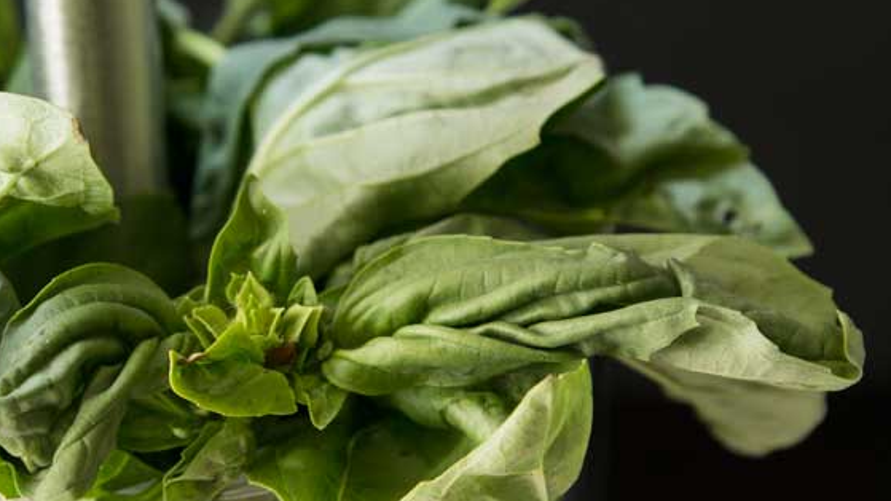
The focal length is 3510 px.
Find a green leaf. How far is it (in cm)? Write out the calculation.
Position in the image: (601, 313)
Endpoints: (340, 302), (858, 339)
Apparent size = sqrt((858 - 340)^2 + (339 - 302)^2) = 519 px
Real size: about 6.8 cm
Distance from the camera = focal length * real size / apparent size = 3510 * 6.8 / 519 = 46.0 cm
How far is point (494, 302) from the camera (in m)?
0.459
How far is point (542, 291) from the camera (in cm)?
45.8
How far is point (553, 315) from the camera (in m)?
0.457
